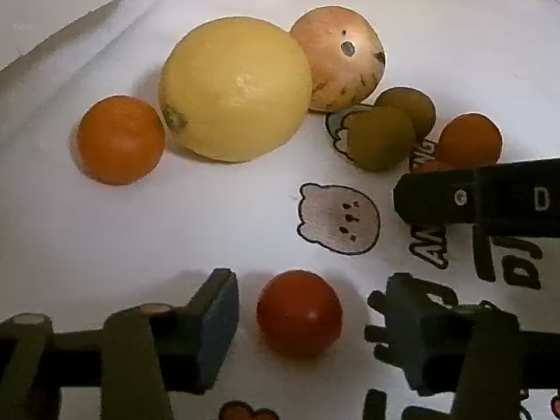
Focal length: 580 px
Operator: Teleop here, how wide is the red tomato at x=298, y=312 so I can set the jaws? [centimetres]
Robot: about 2.4 centimetres
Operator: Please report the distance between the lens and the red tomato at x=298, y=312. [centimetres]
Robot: about 15.5 centimetres
